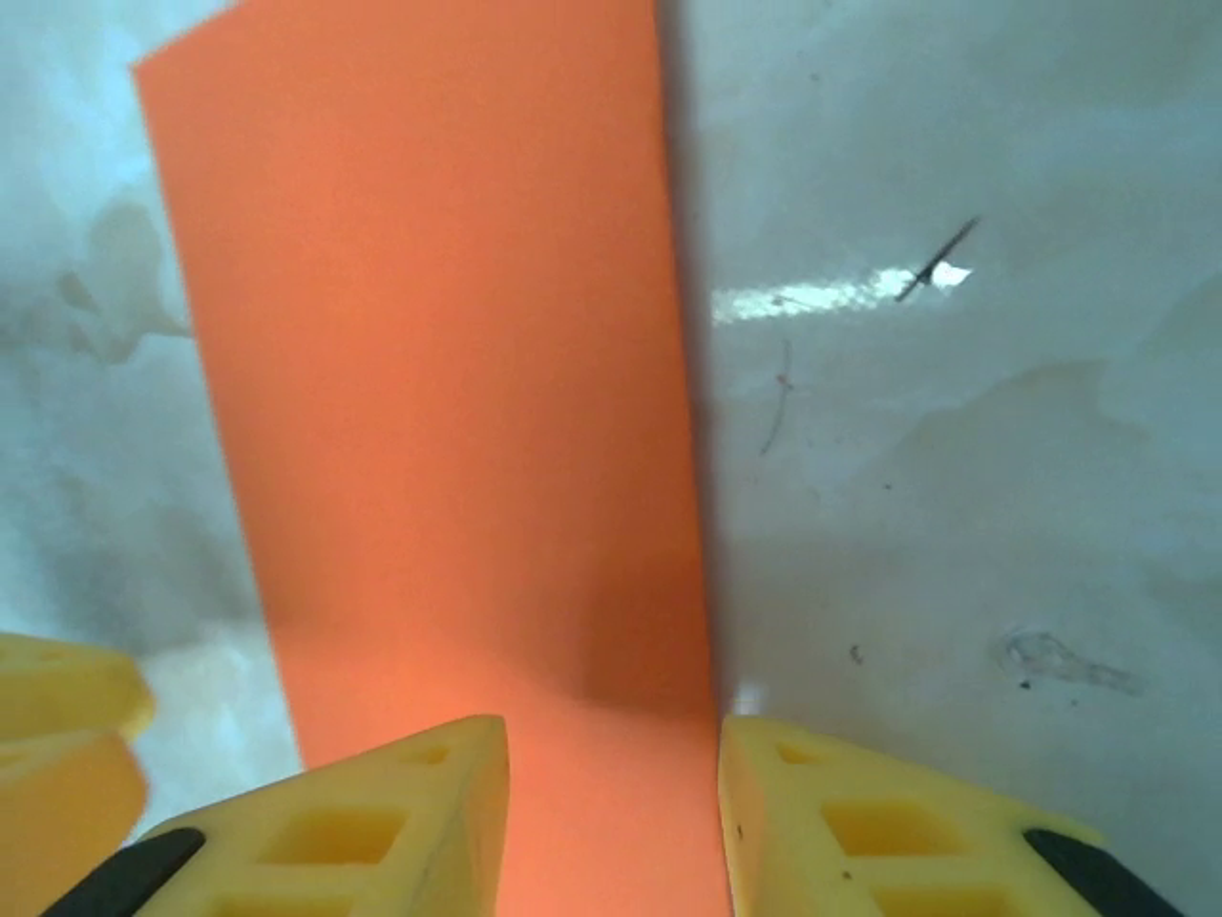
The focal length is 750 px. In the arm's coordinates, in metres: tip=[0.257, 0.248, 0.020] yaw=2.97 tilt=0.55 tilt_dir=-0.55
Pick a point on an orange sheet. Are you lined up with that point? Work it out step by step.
Orange sheet: at (417, 190)
Where the gripper would land: (662, 700)
Error right in the picture ≈ -0.036 m
Error up in the picture ≈ 0.069 m
Picture right, in the arm's axes = (cos(yaw), sin(yaw)) = (cos(2.97), sin(2.97)) = (-0.985, 0.171)
Picture up, in the arm's axes = (-sin(yaw), cos(yaw)) = (-0.171, -0.985)
Move = error right · picture right + error up · picture up = -0.036 · (-0.985, 0.171) + 0.069 · (-0.171, -0.985) = (0.024, -0.074) m
Target = tip + move = (0.257, 0.248) + (0.024, -0.074) = (0.281, 0.174) m
Length of the move = √(0.024² + (-0.074)²) = 0.078 m
Lined up (within 0.02 m)? 0.078 ≥ 0.02, so no
